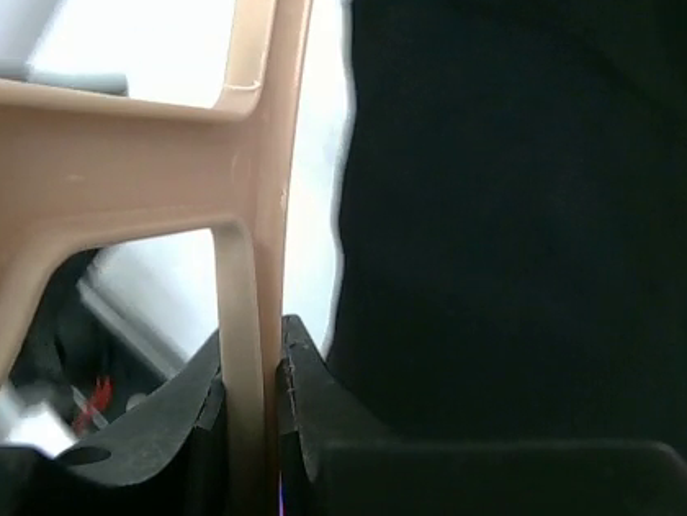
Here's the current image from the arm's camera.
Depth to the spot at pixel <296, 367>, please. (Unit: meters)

0.107m

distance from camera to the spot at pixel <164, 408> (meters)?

0.090m

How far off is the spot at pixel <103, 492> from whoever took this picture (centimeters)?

4.1cm

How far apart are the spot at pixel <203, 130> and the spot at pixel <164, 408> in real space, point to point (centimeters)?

3.9cm

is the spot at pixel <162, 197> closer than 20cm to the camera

yes

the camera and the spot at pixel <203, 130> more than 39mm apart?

yes

